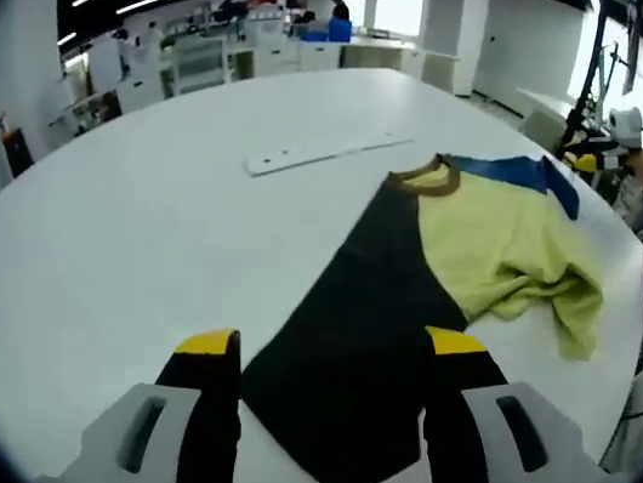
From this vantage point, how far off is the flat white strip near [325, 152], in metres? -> The z-distance from the camera to the flat white strip near [325, 152] is 0.377 metres.
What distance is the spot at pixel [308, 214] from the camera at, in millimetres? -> From where the picture was taken, the spot at pixel [308, 214] is about 286 millimetres away.
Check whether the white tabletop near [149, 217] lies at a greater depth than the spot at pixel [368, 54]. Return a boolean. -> False
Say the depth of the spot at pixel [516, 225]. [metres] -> The spot at pixel [516, 225] sits 0.277 metres from the camera.
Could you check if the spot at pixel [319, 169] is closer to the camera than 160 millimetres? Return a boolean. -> False
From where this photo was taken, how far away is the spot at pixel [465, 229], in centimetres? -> The camera is separated from the spot at pixel [465, 229] by 27.1 centimetres.
